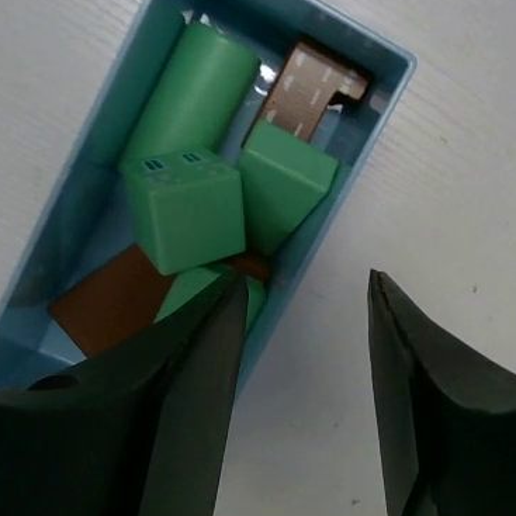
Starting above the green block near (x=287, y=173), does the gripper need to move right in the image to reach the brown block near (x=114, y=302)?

no

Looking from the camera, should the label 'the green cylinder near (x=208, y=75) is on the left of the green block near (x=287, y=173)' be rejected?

no

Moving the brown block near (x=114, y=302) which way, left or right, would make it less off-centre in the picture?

right

